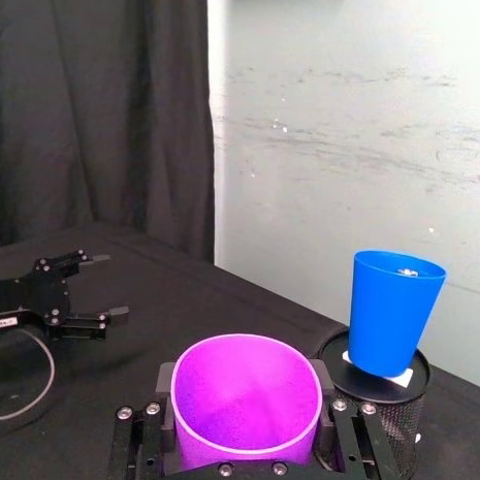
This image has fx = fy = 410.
Q: What's the camera's distance to the blue cup @ [396, 286]? Tell me briefly.
A: The depth of the blue cup @ [396, 286] is 270 mm.
Q: How long is it, the blue cup @ [396, 286]? Tell me briefly.
A: Tip to tip, the blue cup @ [396, 286] measures about 94 mm.
Q: Any idea how far the blue cup @ [396, 286] is from the purple cup @ [246, 391]? Tell me briefly.
A: The real-world distance between the blue cup @ [396, 286] and the purple cup @ [246, 391] is approximately 154 mm.
Q: Quick one: depth of the purple cup @ [246, 391]? Tell me briefly.
A: The distance between the lens and the purple cup @ [246, 391] is 167 mm.
